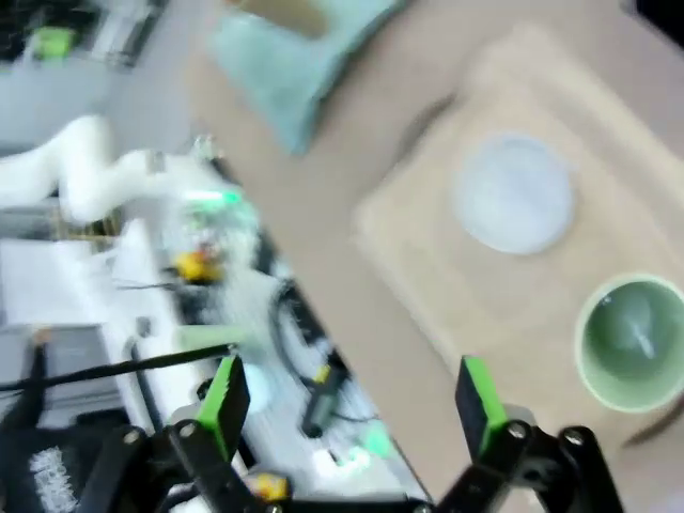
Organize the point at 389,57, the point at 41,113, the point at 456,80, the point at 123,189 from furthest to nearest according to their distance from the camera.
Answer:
the point at 41,113 → the point at 123,189 → the point at 389,57 → the point at 456,80

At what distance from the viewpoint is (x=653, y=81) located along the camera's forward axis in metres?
0.29

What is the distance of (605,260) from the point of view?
1.080ft

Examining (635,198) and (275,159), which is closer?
(635,198)

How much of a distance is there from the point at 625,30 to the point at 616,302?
12.15 inches

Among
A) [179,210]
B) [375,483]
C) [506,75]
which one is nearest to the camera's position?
[506,75]

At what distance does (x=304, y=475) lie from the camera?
78.4 centimetres

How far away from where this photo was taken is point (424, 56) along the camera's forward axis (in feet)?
1.47

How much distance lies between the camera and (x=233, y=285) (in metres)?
0.92

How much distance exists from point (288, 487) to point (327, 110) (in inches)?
31.33

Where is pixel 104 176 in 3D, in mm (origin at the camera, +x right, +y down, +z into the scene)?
(-490, -181, 661)

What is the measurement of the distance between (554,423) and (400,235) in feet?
0.93

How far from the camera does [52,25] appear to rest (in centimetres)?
227.7

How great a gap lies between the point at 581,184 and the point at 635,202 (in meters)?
0.06

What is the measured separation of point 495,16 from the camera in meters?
0.39

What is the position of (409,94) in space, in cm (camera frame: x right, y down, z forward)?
(8.1, -22.4, 46.7)

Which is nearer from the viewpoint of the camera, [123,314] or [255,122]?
[255,122]

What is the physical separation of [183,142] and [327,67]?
2258 millimetres

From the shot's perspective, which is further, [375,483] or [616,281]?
[375,483]

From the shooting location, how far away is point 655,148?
29.5 cm

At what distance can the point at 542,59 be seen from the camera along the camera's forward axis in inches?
14.21

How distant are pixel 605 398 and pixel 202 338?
76.1 centimetres

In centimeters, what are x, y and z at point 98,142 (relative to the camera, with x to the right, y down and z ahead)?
(-53.7, -26.8, 68.7)
